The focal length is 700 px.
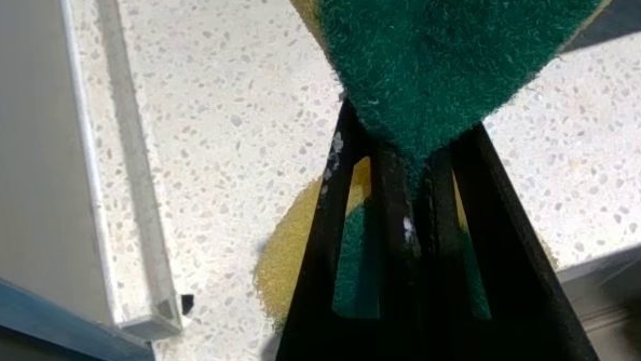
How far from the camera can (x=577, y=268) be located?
0.307m

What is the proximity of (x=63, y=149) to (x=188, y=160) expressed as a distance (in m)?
0.081

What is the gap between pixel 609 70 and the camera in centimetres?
33.6

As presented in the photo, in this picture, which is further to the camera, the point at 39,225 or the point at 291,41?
the point at 291,41

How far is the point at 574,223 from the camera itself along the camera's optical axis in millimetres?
312

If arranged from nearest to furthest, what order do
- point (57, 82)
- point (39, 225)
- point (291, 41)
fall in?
1. point (39, 225)
2. point (57, 82)
3. point (291, 41)

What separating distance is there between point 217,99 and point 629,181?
19.9 centimetres

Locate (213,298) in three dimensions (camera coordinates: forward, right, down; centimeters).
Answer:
(31.2, -4.7, 5.1)

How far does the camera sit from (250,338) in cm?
30.5

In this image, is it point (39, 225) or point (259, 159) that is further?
point (259, 159)

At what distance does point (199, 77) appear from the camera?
350 mm

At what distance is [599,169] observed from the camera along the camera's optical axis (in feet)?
1.049

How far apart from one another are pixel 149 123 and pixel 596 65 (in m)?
0.221

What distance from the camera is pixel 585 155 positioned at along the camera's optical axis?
32.2 centimetres

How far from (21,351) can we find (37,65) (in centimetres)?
10.2

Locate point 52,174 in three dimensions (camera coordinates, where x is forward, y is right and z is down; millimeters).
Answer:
(240, -91, -2)

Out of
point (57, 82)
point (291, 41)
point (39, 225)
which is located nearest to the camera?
point (39, 225)

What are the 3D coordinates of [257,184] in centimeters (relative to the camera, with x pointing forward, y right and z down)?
(32.9, -2.9, 0.1)

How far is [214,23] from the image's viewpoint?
36.1cm

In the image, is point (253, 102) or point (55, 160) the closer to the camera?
point (55, 160)

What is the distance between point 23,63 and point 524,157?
0.709 ft

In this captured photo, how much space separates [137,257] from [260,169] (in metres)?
0.078

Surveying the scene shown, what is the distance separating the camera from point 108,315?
26.0 cm
